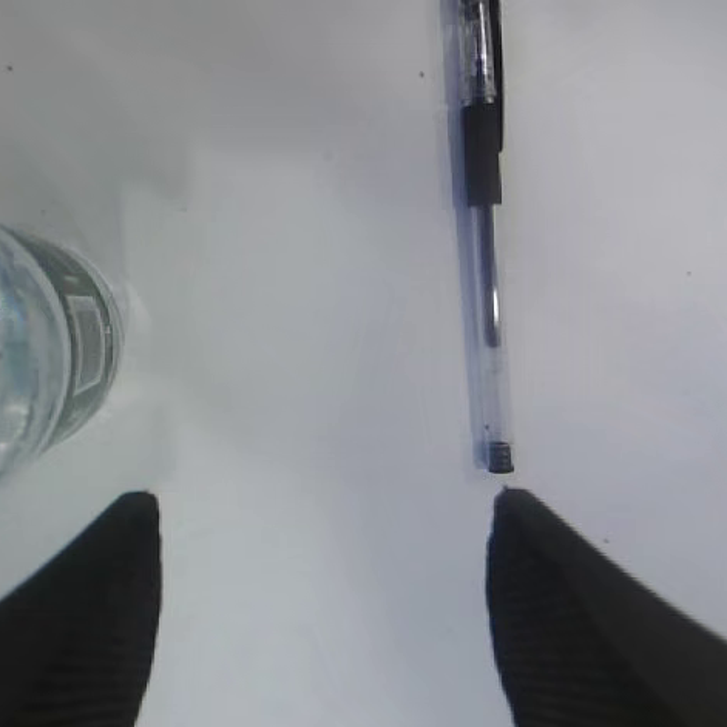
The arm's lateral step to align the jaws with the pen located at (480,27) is 4.9cm to the right.
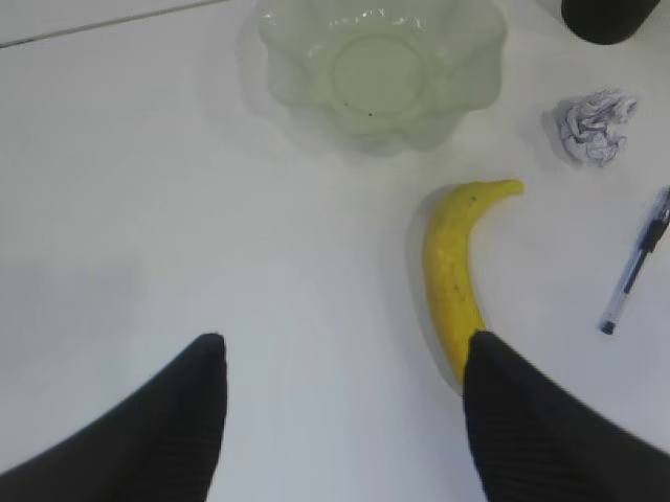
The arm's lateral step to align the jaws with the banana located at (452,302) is 8.7cm to the right.
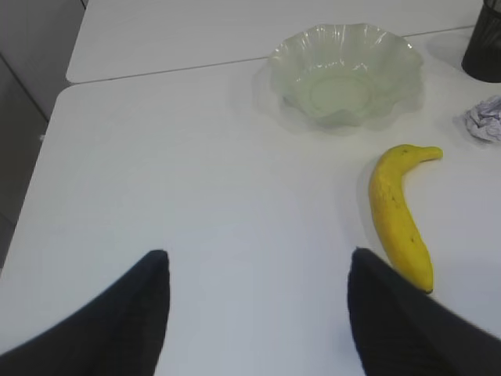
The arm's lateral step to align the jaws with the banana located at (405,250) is 15.0cm to the right.
